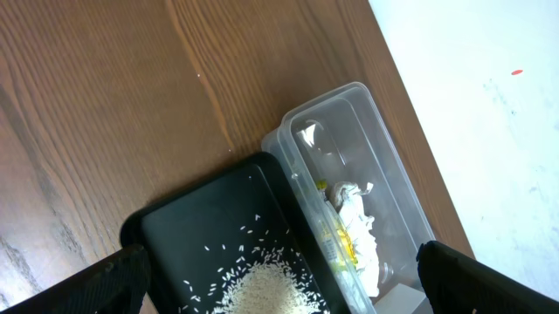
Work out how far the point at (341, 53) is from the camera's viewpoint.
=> 46.7cm or so.
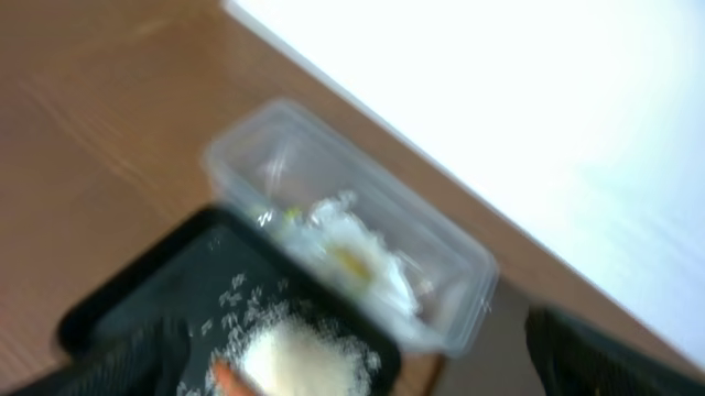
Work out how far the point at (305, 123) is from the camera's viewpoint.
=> 43.8cm or so.
